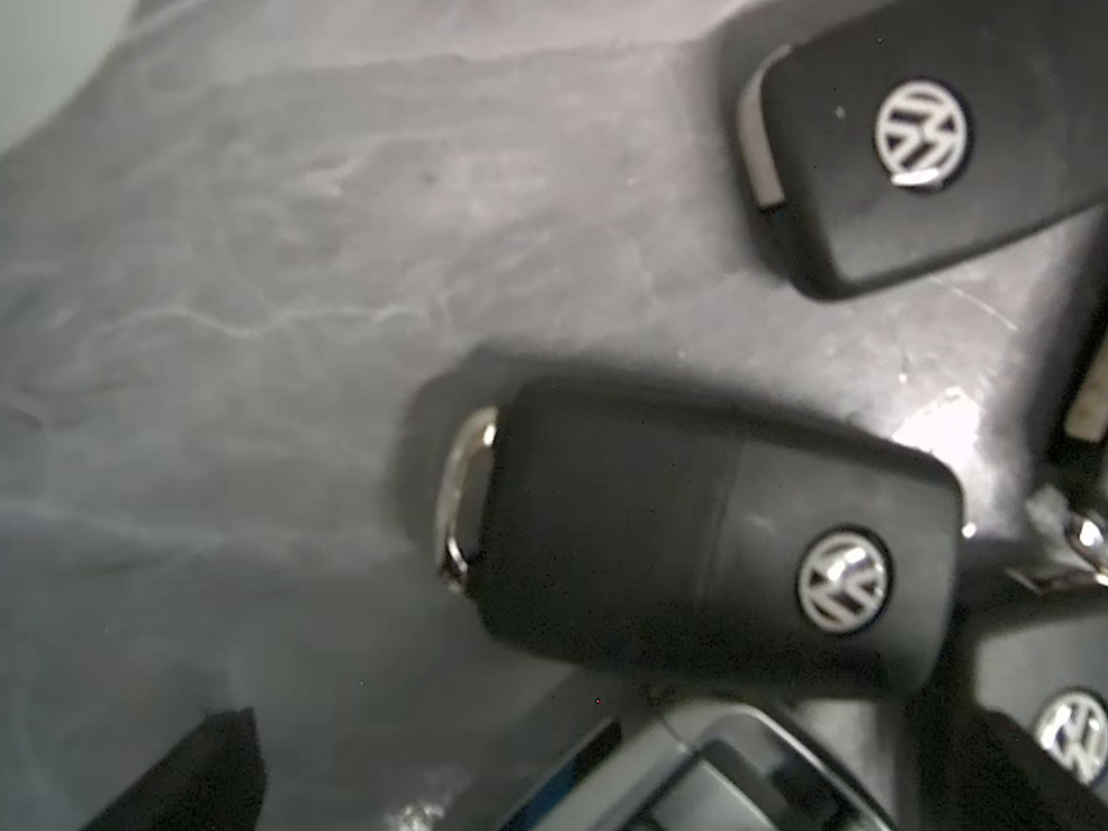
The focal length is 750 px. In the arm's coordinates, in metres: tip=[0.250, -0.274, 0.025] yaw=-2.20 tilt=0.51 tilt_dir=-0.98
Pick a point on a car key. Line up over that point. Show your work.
Car key: at (729, 545)
Where the gripper would land: (618, 731)
Gap right in the picture ≈ 0.013 m
Gap up in the picture ≈ 0.024 m
Picture right, in the arm's axes = (cos(yaw), sin(yaw)) = (cos(-2.20), sin(-2.20)) = (-0.589, -0.808)
Picture up, in the arm's axes = (-sin(yaw), cos(yaw)) = (0.808, -0.589)
Move = gap right · picture right + gap up · picture up = 0.013 · (-0.589, -0.808) + 0.024 · (0.808, -0.589) = (0.012, -0.025) m
Target = tip + move = (0.250, -0.274) + (0.012, -0.025) = (0.262, -0.299) m
Length of the move = √(0.012² + (-0.025)²) = 0.028 m
Lined up already (within 0.02 m)? 0.028 ≥ 0.02, so no
